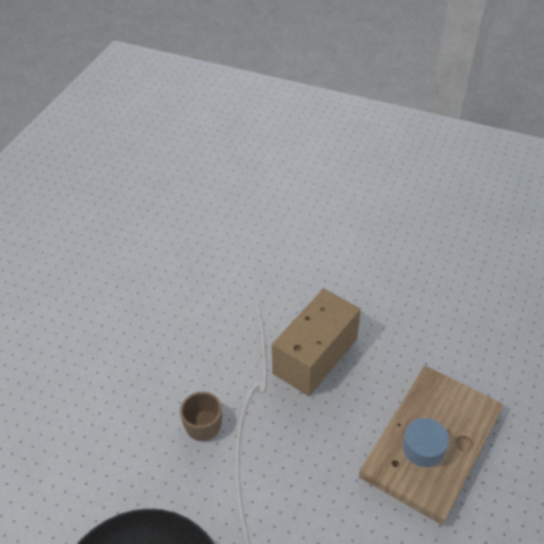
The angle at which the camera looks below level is 49°.
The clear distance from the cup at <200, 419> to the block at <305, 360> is 3.6 inches.
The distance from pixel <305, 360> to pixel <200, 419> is 6.2 inches.
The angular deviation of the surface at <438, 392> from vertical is 90°.
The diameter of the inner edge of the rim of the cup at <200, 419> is 1.8 inches.
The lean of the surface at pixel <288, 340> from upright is 89°.
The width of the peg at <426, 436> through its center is 2.0 inches.
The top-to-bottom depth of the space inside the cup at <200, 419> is 1.5 inches.
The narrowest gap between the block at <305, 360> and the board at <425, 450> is 4.0 inches.
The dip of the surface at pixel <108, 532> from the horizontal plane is 60°.
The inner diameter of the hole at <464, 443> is 0.9 inches.
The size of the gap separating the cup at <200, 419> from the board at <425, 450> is 7.1 inches.
